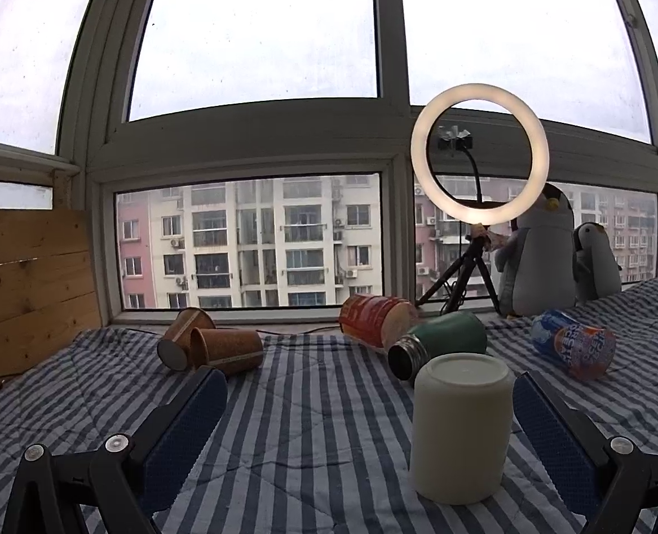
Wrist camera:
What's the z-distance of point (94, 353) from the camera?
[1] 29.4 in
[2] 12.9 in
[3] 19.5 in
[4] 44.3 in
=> 3
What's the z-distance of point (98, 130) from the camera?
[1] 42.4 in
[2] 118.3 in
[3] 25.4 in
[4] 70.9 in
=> 3
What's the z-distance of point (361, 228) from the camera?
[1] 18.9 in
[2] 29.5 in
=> 2
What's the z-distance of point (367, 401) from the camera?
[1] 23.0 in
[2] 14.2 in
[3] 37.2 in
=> 2
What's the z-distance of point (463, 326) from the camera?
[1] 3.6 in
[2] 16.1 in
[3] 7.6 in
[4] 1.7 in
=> 2
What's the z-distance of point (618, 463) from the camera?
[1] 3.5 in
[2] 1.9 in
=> 2
